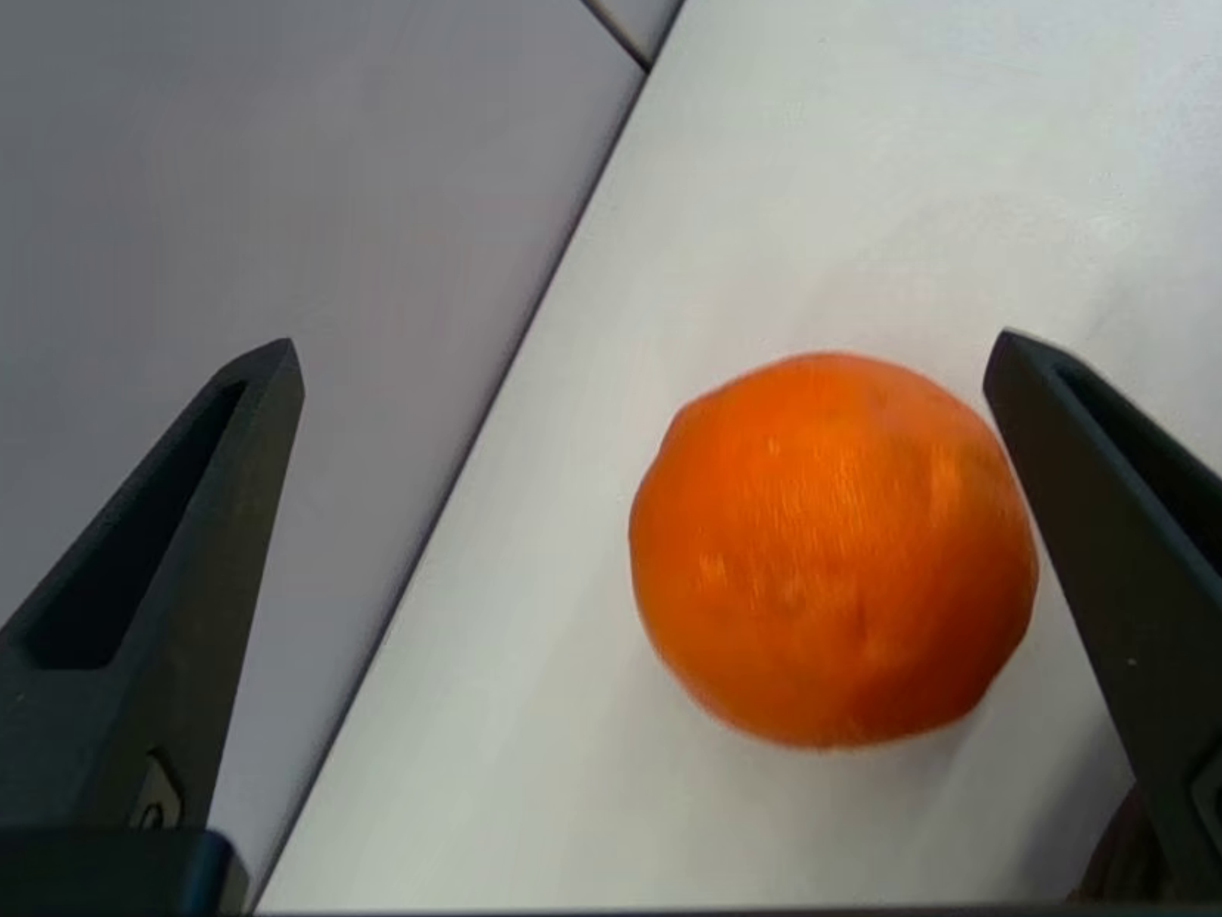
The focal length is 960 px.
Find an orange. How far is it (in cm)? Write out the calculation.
Location: (833, 550)
Edge pixels: (789, 358), (873, 744)
Span in the image = √((873 - 789)² + (744 - 358)²) = 395 px
Actual span ≈ 6.6 cm
Depth = focal length · actual span / span in the image = 960 · 6.6 / 395 = 16.0 cm
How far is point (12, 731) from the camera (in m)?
0.067
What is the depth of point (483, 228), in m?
0.229
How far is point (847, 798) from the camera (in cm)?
21.5
